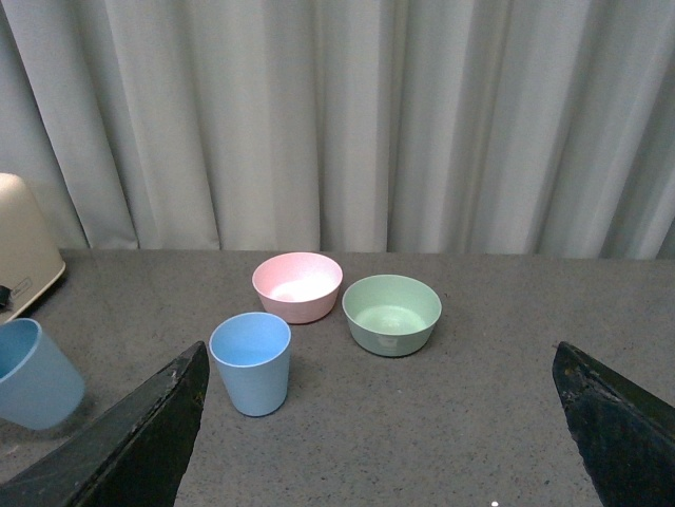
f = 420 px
How far apart, point to point, are the point at <312, 205> and the grey curtain seen at <338, 117>? Reply in plain English.
Answer:
Between the point at <312, 205> and the grey curtain seen at <338, 117>, the distance is 143 mm.
From this vantage point, how far off is the point at <378, 485>? Reply in plain English.
Answer:
The distance between the lens and the point at <378, 485> is 356 mm.
How far is the point at <191, 174> from the point at <167, 475>? Reply in plain English.
Answer:
A straight line from the point at <191, 174> to the point at <167, 475> would be 610 mm long.
